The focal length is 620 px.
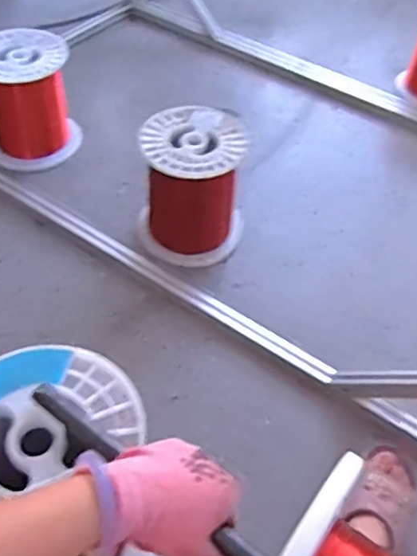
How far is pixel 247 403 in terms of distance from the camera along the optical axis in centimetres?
104.4

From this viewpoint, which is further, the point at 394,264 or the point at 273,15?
the point at 273,15

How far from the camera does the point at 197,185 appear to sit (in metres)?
1.163

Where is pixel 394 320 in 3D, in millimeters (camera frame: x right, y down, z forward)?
(345, 77, 1168)

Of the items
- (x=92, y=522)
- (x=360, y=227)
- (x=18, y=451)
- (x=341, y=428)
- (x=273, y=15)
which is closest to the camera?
(x=92, y=522)

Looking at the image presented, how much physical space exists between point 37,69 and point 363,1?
3.964 feet

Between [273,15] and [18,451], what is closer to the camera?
[18,451]

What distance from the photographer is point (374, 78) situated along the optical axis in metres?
1.661

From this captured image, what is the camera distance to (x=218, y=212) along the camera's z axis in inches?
47.13

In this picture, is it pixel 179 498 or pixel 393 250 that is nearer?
pixel 179 498

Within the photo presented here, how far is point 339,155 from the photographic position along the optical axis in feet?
4.788

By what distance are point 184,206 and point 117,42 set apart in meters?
0.809

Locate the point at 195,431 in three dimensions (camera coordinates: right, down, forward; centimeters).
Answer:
(-1.9, 23.2, 98.7)

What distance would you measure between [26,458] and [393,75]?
4.947 feet

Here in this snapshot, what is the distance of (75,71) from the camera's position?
1.694m

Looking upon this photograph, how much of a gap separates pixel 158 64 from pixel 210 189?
0.700 metres

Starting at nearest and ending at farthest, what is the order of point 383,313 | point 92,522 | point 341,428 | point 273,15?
1. point 92,522
2. point 341,428
3. point 383,313
4. point 273,15

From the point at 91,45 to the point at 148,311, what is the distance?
3.160 feet

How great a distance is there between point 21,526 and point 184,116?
0.895 meters

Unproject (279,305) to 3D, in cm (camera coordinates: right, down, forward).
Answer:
(13.4, 5.0, 118.9)

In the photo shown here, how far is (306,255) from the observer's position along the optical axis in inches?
49.28

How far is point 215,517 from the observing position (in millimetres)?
455

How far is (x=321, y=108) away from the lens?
1.561m
